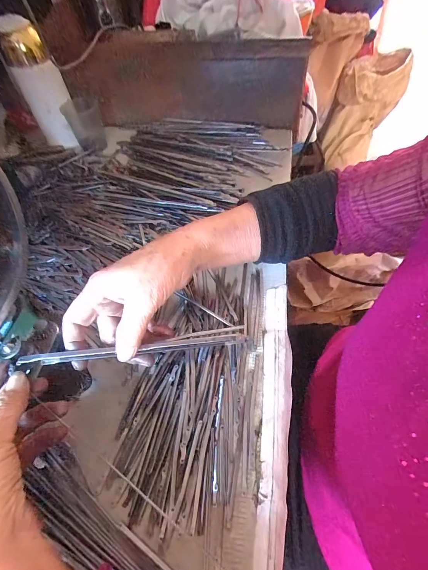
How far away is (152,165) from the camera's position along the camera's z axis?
46.7cm

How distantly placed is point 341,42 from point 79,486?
1.755m

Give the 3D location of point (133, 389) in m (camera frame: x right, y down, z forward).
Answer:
(-0.076, 0.099, 0.256)

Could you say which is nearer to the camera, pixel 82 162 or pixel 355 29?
pixel 82 162

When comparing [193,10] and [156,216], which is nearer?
[156,216]

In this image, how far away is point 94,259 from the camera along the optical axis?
0.346 meters

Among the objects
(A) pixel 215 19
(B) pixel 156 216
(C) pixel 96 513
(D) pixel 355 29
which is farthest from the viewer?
(D) pixel 355 29

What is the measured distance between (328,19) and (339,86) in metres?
0.336

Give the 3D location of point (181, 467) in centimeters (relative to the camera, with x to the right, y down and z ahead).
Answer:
(-2.5, 14.3, 20.7)

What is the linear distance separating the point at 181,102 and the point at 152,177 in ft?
0.653

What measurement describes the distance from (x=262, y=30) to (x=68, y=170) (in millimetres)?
441

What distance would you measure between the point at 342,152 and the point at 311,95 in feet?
4.052

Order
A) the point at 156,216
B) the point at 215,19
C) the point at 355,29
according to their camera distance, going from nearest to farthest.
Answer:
the point at 156,216 < the point at 215,19 < the point at 355,29

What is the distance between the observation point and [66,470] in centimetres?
21.6

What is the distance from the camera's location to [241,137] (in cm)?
50.4

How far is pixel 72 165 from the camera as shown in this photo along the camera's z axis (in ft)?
1.589

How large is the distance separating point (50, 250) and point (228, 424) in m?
0.296

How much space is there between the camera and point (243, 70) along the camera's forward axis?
0.512m

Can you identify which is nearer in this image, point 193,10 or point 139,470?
point 139,470

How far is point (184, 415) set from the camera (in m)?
0.228

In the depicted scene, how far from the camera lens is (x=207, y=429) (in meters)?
0.223

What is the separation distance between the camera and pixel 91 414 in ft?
0.810

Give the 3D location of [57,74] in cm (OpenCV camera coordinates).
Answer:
(-23.5, -31.2, 46.3)
